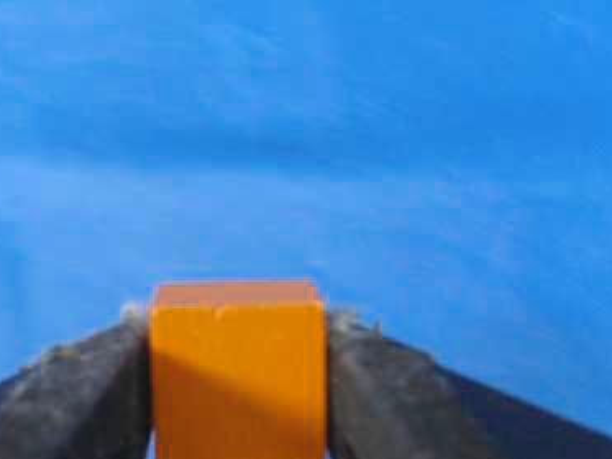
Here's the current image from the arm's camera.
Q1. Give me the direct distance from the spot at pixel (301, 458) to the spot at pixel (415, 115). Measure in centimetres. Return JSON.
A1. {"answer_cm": 18.2}

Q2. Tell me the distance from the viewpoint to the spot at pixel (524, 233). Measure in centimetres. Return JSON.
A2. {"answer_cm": 31.7}

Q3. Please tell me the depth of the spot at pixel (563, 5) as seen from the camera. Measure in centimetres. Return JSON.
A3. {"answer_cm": 30.8}

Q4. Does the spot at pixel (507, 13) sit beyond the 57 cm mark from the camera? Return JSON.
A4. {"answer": false}

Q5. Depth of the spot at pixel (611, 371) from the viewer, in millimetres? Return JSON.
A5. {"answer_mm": 328}

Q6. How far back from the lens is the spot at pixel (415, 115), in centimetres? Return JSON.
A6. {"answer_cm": 30.9}

